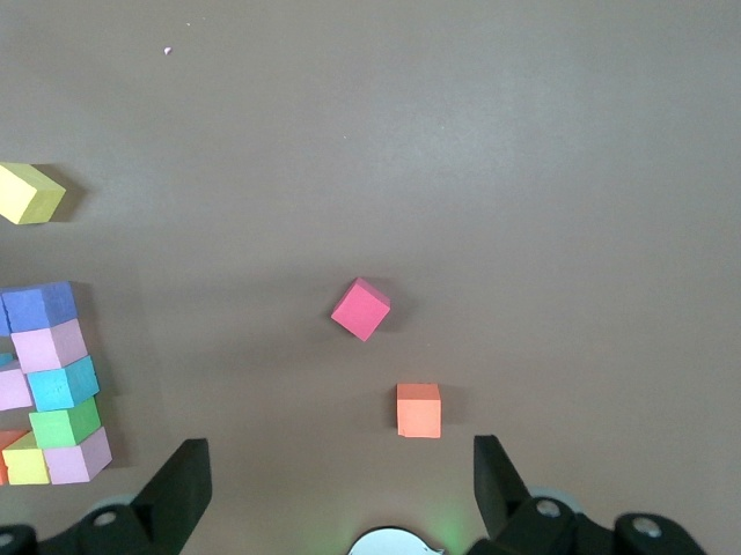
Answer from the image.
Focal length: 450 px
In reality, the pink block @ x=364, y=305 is 6.2cm wide.
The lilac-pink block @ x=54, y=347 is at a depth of 64.1cm.
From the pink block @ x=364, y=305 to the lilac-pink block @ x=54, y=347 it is 45.3cm.
